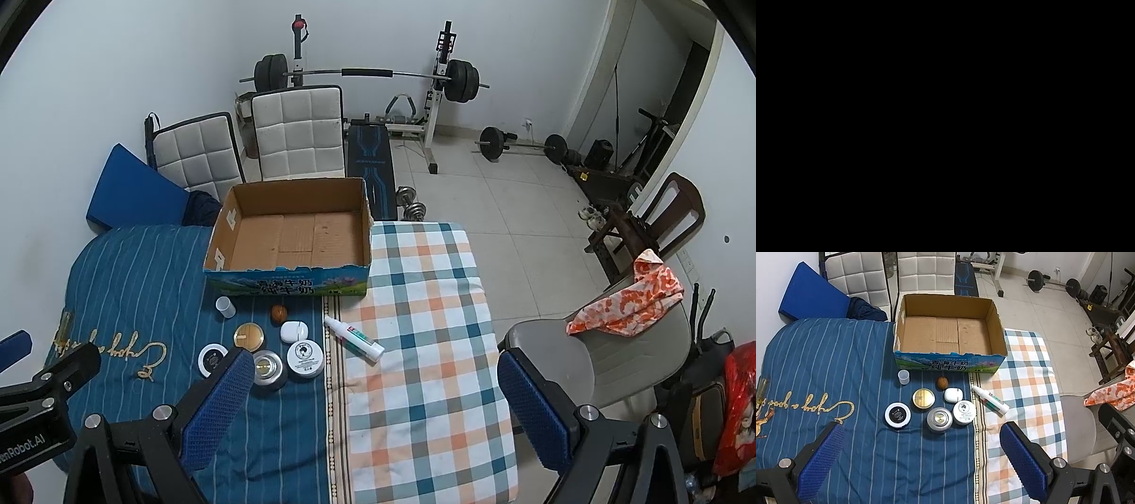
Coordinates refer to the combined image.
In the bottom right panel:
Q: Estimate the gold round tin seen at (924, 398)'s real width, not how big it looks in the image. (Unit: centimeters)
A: Approximately 6.3 centimeters.
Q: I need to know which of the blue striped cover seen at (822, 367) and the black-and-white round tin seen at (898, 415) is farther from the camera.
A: The blue striped cover.
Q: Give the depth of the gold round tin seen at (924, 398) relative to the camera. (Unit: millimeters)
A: About 527 millimeters from the camera.
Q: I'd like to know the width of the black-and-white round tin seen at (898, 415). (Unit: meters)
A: Roughly 0.073 meters.
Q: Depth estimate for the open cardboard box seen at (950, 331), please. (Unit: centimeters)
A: I'd say 66.8 centimeters.
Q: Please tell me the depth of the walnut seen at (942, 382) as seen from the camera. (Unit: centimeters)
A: That's 55.5 centimeters.
